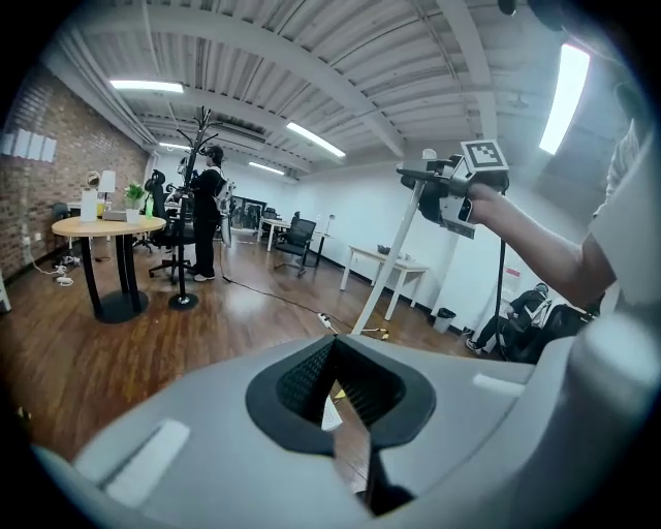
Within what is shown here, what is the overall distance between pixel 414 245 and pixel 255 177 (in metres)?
5.515

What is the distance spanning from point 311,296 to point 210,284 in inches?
52.15

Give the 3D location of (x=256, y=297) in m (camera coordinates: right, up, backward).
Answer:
(-0.888, -0.441, -1.718)

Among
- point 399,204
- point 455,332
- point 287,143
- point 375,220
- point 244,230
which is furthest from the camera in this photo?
point 244,230

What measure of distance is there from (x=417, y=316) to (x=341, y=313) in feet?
4.243

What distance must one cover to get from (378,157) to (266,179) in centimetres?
406.9

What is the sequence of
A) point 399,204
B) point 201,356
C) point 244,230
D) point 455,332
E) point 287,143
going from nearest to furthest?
point 201,356
point 455,332
point 399,204
point 287,143
point 244,230

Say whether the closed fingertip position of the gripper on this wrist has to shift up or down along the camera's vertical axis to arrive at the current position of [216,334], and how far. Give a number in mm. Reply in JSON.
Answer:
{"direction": "down", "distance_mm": 536}

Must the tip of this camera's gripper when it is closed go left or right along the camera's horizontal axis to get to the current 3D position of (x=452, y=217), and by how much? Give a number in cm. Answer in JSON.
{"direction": "right", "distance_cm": 17.7}

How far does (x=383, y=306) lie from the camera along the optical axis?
233.0cm

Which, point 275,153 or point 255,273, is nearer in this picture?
point 255,273

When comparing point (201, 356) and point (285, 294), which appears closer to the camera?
point (201, 356)

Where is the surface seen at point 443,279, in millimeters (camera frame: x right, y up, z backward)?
(1811, -321, -2215)

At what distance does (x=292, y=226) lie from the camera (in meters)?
2.969

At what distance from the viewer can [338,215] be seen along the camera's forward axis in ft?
13.276

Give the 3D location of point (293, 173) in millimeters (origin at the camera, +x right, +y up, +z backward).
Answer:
(-1478, 3379, -5548)

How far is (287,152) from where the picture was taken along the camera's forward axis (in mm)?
4331

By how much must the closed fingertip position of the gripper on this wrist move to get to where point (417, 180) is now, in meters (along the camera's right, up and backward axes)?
(0.166, 0.214, -0.164)

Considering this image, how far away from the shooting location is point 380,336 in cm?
155.3

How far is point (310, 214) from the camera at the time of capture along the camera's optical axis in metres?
4.991

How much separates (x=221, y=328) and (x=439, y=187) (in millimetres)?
1572

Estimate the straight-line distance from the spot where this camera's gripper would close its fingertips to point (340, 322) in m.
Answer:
1.681

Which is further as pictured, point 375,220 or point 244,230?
point 244,230

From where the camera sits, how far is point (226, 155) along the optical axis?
4.038 meters

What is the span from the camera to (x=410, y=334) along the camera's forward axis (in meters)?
1.689

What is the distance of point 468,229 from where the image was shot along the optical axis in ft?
0.652

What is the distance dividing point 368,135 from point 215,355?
13.354ft
